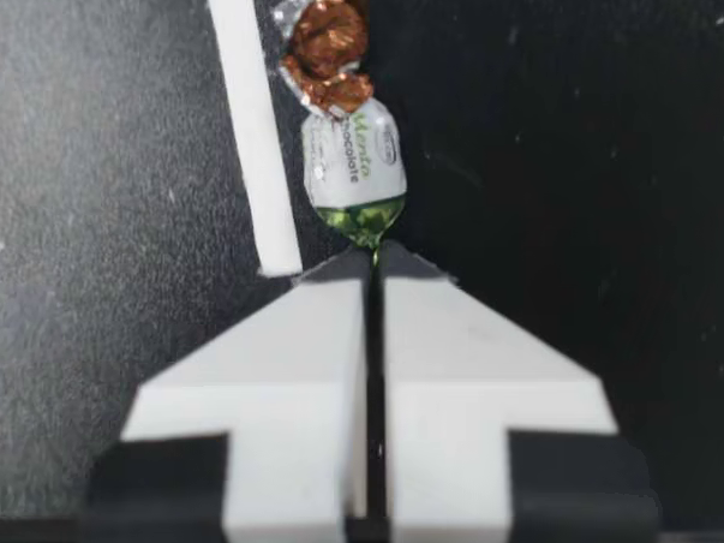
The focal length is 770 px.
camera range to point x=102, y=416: 6 inches
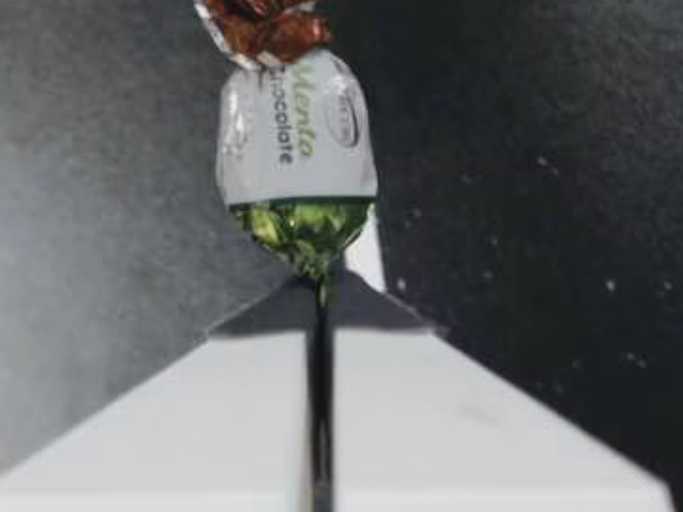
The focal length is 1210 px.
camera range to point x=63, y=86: 14 inches
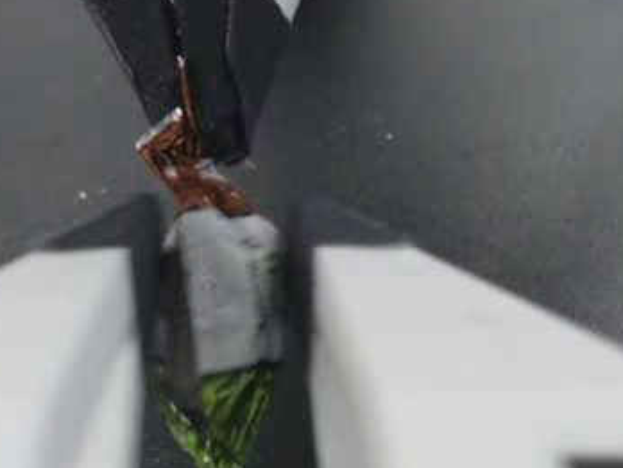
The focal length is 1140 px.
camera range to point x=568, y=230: 16 inches
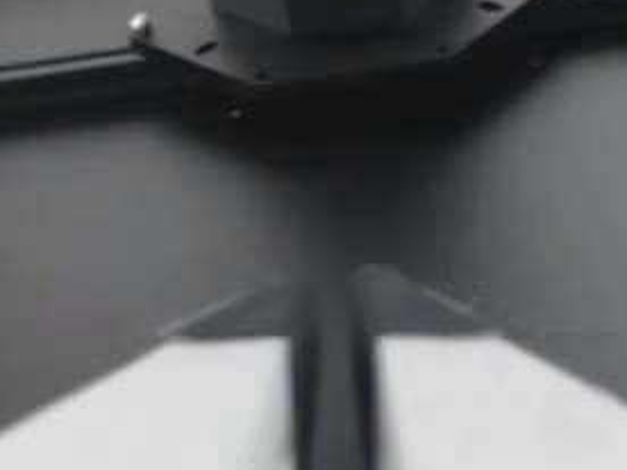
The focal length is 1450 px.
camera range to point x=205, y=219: 23 inches
